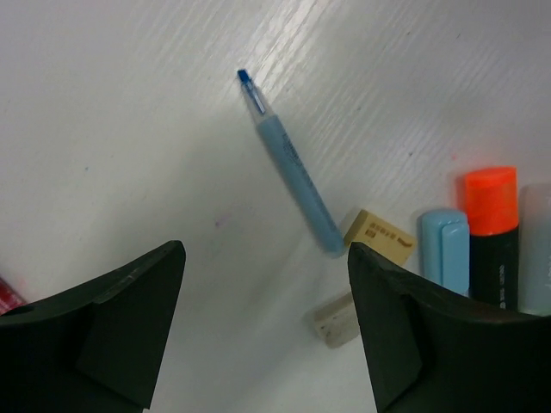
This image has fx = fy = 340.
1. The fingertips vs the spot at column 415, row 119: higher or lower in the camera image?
lower
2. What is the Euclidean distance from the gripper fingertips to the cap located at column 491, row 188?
12.0 centimeters
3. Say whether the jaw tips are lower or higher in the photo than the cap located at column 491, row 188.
lower
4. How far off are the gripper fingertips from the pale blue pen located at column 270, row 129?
5.8 centimeters
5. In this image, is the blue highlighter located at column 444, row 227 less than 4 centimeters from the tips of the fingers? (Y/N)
N
